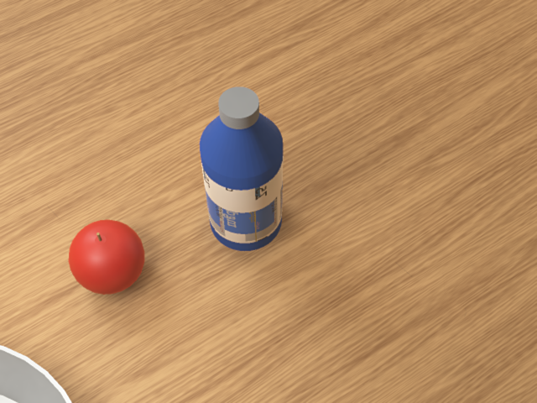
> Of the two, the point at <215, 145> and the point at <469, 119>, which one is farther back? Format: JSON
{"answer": "point at <469, 119>"}
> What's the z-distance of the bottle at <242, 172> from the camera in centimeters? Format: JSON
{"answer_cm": 59.6}
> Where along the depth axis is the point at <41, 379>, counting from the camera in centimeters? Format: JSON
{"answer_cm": 59.5}
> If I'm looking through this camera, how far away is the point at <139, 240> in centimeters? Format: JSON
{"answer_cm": 65.9}
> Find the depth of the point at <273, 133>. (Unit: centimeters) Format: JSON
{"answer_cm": 60.6}
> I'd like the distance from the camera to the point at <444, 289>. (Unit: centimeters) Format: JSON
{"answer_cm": 67.6}
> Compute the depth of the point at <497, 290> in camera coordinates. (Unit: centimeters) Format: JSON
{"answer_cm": 67.5}
